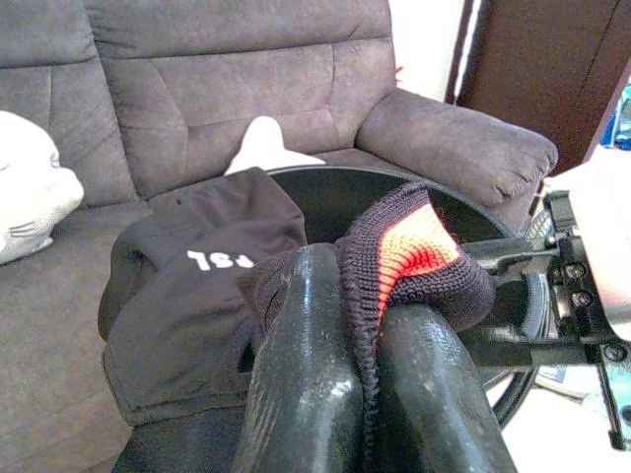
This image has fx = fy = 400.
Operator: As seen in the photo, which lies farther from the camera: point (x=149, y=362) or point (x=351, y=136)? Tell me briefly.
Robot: That's point (x=351, y=136).
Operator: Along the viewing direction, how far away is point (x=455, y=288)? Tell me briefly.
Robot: The depth is 7.3 cm.
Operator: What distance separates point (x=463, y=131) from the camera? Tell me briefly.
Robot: 109.0 cm from the camera.
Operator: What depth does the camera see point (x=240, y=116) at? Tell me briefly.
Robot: I'd say 105.7 cm.
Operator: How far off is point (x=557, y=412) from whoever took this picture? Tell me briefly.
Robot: Roughly 106.0 cm.
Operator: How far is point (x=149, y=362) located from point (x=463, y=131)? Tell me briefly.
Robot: Roughly 102.8 cm.
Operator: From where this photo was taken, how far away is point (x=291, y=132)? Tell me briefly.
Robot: Point (x=291, y=132) sits about 113.5 cm away.
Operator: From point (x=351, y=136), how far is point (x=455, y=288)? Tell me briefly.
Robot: About 124.6 cm apart.
